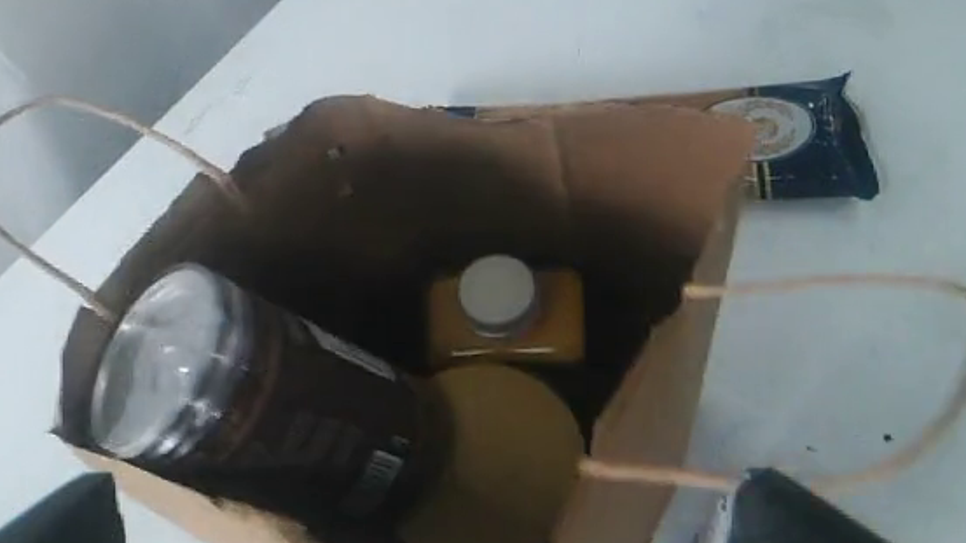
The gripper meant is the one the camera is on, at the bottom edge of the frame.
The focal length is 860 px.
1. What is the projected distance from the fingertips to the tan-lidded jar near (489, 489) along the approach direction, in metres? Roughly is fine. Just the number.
0.21
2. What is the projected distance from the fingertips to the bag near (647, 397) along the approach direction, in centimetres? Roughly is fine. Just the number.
15
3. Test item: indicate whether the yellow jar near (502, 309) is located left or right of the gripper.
right
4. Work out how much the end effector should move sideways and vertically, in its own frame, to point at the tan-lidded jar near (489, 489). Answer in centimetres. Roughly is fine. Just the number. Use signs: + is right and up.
3, -13
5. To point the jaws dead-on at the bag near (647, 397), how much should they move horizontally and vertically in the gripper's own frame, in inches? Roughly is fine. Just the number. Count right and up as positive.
3, -2
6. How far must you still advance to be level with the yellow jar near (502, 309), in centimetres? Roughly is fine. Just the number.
28
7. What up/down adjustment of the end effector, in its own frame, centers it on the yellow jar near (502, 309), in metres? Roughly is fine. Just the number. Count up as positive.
-0.07
